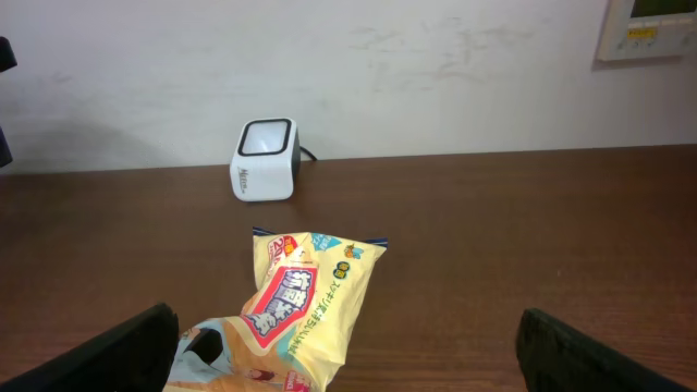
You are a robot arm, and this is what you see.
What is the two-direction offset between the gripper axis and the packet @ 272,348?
You'd move 5.2 centimetres to the left and 13.3 centimetres down.
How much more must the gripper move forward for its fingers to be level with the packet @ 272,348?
About 11.0 centimetres along the axis.
